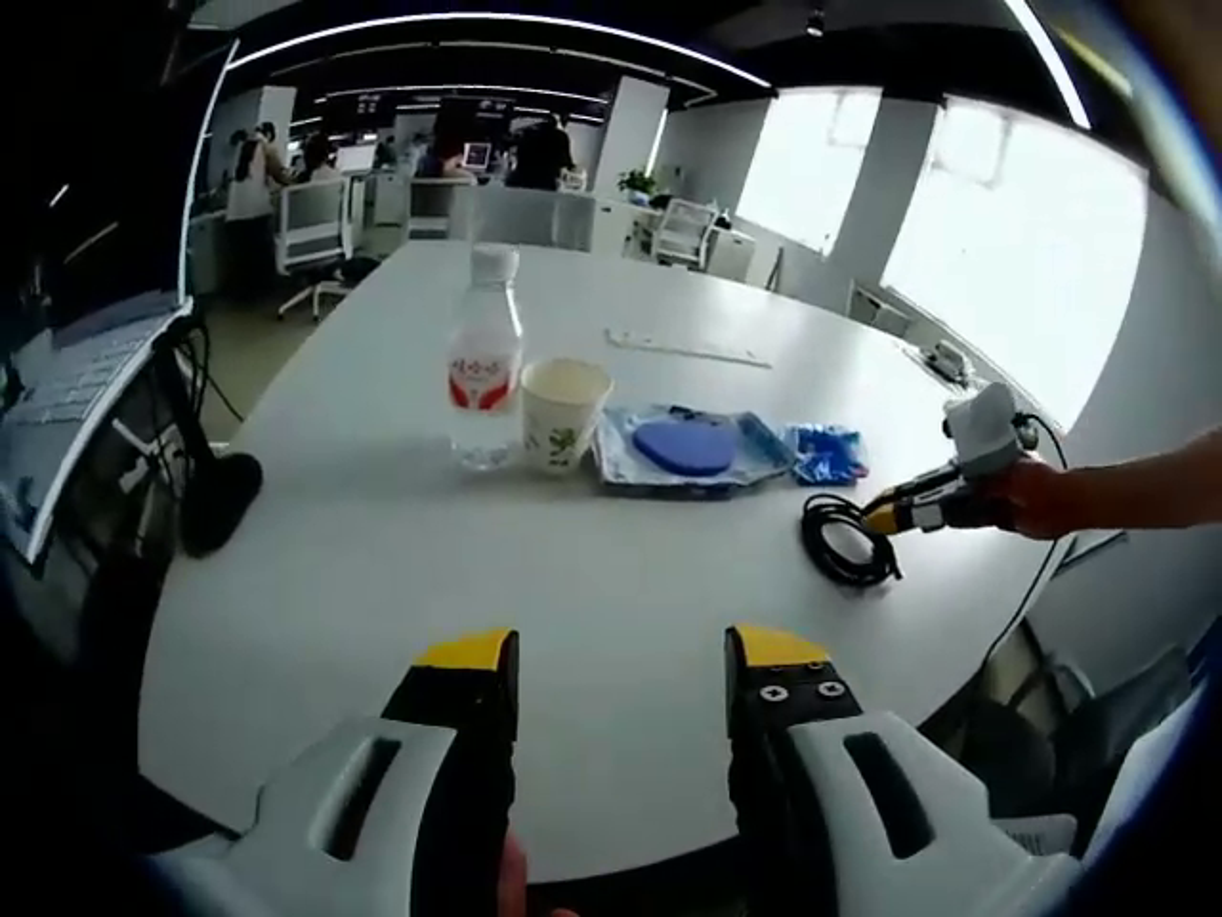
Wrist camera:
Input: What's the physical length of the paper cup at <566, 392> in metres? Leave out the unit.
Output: 0.093
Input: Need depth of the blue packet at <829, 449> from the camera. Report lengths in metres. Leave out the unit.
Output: 0.451
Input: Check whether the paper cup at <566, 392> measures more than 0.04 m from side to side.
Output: Yep
